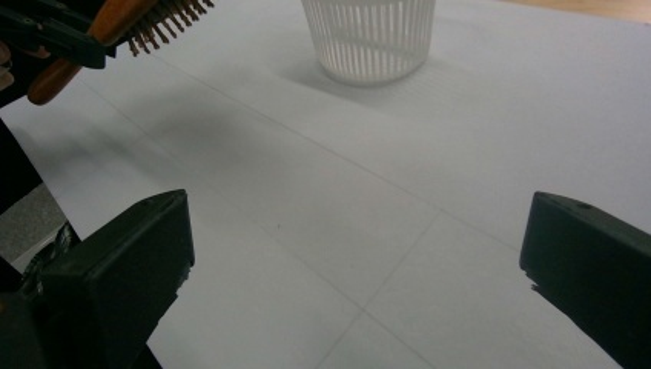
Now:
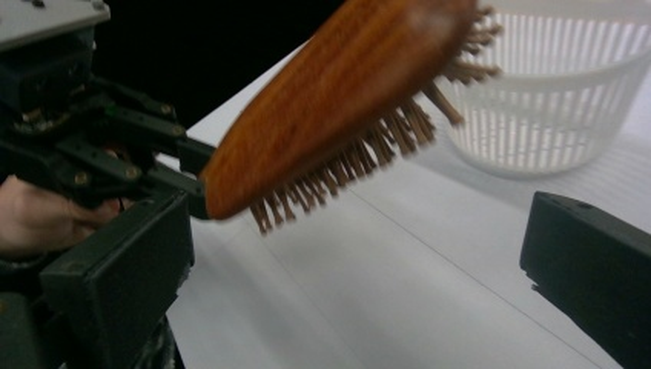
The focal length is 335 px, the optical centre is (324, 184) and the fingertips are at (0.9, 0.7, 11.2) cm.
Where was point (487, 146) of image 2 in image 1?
[341, 61]
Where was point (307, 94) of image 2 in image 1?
out of view
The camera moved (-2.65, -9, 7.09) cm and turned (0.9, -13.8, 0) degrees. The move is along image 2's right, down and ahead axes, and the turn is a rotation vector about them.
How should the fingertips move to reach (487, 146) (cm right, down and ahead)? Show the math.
In image 1: (341, 61)
Lens distortion: small
Corrected for the turn = (341, 61) rotated by (-0.9, 13.8, 0) degrees = (424, 62)
Disparity in y = 62 - 146 = -84 px
Pixels from centre = 62 - 184 = -122 px
Depth = (focal length * move down - pixels from centre * move ahead) / disparity = (335 * (-9) - (-122) * 7.09) / (-84) = (-3015 - (-864.98)) / (-84) = -2150.02 / (-84) = 25.6 cm
Right of the camera = (x - centre x) * depth / focal length = (487 - 324) * 25.6 / 335 = 12.5 cm
Down from the camera = (y - centre y) * depth / focal length = (146 - 184) * 25.6 / 335 = -2.9 cm
Offset = (right, down, depth) - fingertips = (12.5, -2.9, 25.6) - (0.9, 0.7, 11.2) = (11.6, -3.6, 14.4) cm
Between the fingers? no
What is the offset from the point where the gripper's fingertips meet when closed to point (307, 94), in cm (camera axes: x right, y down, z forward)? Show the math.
In image 1: out of view, so can't triangulate
Estimated depth ~ 10.0 cm
Right of the camera = (x - centre x) * depth / focal length = (307 - 324) * 10.0 / 335 = -0.5 cm
Down from the camera = (y - centre y) * depth / focal length = (94 - 184) * 10.0 / 335 = -2.7 cm
Offset = (right, down, depth) - fingertips = (-0.5, -2.7, 10.0) - (0.9, 0.7, 11.2) = (-1.4, -3.4, -1.2) cm
Between the fingers? no
